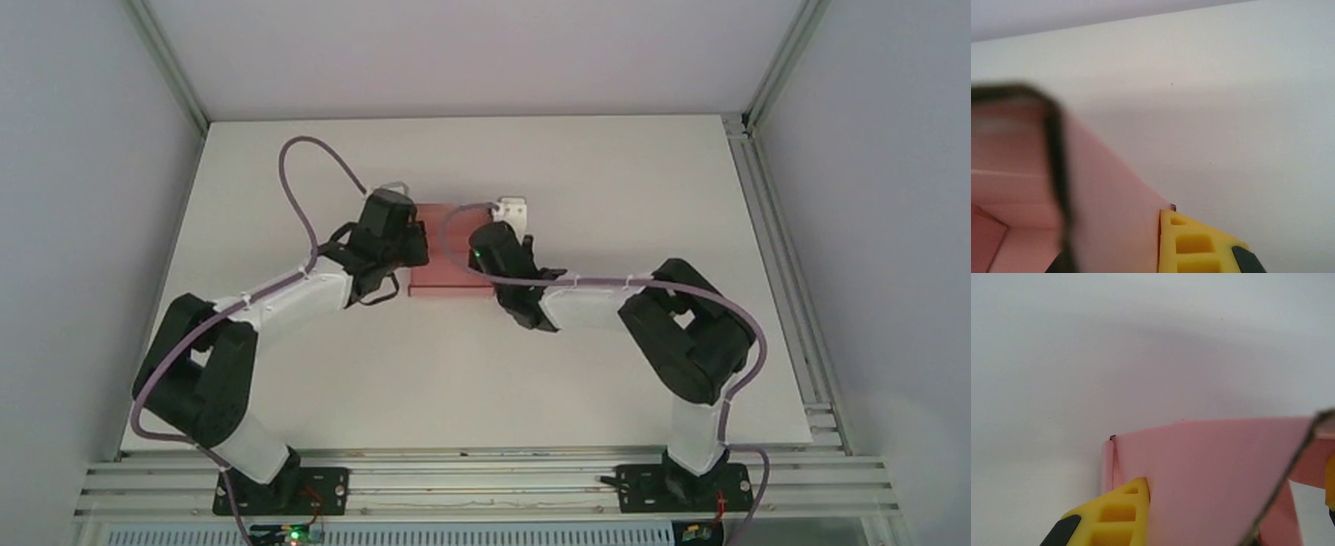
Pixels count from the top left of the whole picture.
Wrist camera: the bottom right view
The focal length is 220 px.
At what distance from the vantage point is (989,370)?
0.614ft

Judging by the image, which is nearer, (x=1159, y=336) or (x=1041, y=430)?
(x=1041, y=430)

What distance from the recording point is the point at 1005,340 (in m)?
0.198

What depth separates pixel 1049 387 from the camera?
0.197m

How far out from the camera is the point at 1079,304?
0.230 metres

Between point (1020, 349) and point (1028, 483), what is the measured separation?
0.117m

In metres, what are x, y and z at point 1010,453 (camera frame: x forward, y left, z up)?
(0.174, 0.110, -0.035)

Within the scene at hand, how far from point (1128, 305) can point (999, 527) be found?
9.23 inches

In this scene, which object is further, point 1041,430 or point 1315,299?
point 1315,299

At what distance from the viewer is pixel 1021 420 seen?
18.3 cm

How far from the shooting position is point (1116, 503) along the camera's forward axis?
8.1 centimetres

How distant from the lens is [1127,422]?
207 millimetres

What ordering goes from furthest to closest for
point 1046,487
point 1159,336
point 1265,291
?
point 1265,291 > point 1159,336 > point 1046,487

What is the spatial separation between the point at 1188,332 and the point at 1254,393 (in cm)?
10.6

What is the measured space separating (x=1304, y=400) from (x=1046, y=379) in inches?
11.79

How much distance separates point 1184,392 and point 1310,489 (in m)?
0.175

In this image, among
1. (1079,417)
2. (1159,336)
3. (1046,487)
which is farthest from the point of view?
(1159,336)

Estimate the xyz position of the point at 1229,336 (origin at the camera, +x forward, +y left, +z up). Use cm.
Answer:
(27.6, -9.8, 9.1)

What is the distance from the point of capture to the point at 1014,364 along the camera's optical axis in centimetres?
19.4

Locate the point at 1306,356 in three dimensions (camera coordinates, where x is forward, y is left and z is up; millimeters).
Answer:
(303, -214, 72)

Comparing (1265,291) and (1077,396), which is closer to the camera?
(1077,396)

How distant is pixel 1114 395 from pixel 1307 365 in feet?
0.870

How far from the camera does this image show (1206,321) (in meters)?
0.272
